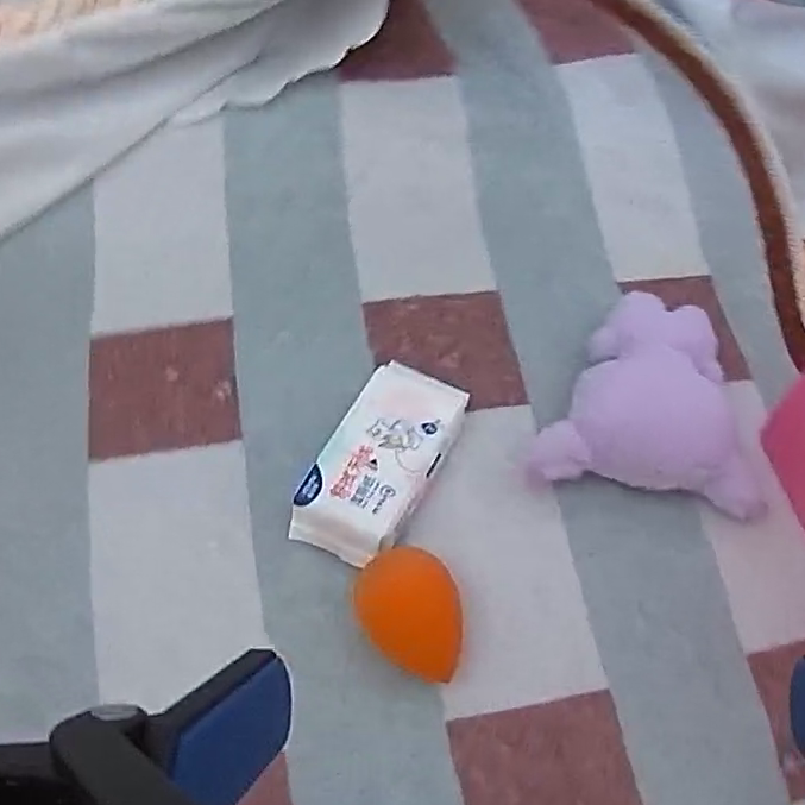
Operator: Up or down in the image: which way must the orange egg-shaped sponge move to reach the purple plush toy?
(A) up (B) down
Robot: A
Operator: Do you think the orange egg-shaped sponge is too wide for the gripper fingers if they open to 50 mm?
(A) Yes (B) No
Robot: B
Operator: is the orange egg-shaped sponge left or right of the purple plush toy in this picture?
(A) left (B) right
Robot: A
